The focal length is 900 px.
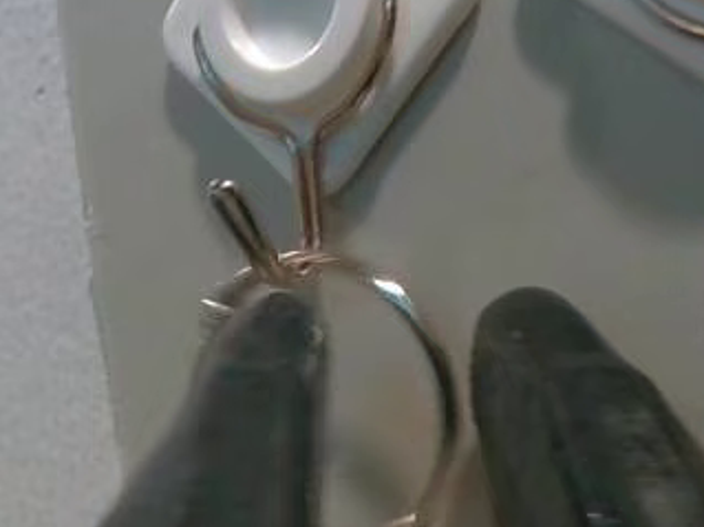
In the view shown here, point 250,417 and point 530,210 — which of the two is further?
point 530,210

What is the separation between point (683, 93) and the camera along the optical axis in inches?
4.03

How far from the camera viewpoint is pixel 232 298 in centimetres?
13.8

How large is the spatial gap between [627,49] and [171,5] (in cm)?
7.6

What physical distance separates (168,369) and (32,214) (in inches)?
1.75

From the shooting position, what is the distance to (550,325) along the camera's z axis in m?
0.096

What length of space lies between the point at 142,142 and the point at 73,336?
0.041 m

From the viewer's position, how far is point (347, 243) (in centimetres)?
12.9

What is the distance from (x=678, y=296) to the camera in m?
0.103

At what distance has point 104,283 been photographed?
15.8cm

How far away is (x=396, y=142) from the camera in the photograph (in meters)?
0.123

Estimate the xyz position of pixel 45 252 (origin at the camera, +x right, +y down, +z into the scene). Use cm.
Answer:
(-5.8, -0.2, 16.8)

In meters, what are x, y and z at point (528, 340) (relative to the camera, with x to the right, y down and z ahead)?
(0.018, 0.008, 0.092)

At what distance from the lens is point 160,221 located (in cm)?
15.0

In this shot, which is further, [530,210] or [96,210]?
[96,210]

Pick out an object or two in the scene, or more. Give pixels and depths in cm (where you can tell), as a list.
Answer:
- key ring [354, 398]
- hook [294, 109]: 11.9 cm

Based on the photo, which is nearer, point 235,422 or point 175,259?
point 235,422

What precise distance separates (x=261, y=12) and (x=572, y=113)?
44 mm
